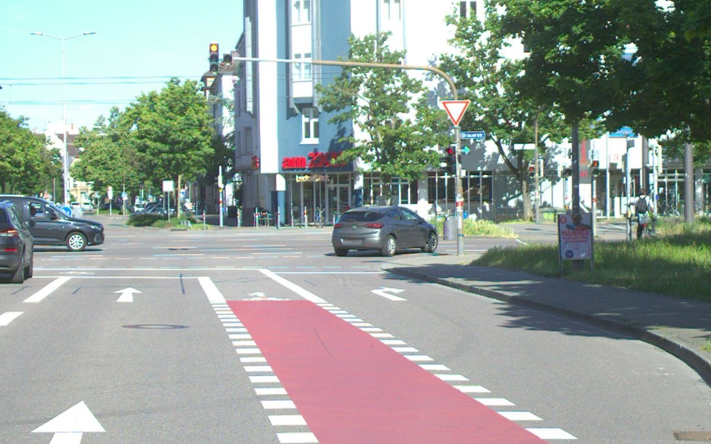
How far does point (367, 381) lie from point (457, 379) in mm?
878

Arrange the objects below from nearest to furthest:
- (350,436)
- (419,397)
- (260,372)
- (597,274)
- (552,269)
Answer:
(350,436)
(419,397)
(260,372)
(597,274)
(552,269)

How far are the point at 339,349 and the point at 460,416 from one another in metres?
6.23

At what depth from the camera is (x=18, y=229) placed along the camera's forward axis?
34.6 meters

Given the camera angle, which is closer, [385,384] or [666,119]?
[385,384]

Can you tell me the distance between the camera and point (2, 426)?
1269cm

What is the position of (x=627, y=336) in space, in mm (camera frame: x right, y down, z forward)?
(3420, 1433, 21934)

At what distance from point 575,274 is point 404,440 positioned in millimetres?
22585

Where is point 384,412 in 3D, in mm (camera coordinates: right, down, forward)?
(222, 1470, 13636)

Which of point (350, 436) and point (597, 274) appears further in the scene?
point (597, 274)

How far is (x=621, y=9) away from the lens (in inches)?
1067

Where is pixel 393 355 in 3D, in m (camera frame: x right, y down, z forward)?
(0.41, 1.42, 18.73)

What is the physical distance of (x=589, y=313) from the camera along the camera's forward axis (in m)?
24.6

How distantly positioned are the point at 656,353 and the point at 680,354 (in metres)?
0.32

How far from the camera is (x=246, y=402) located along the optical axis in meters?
14.4

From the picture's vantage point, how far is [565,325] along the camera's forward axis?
24.1 meters

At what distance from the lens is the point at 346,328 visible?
23.1m

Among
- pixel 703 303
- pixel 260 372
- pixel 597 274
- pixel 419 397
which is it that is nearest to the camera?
pixel 419 397

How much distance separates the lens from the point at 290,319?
24870mm

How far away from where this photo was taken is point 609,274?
33608 millimetres

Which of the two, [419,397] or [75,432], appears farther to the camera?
[419,397]

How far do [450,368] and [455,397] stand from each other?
2743mm

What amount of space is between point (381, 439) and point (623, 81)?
840 inches
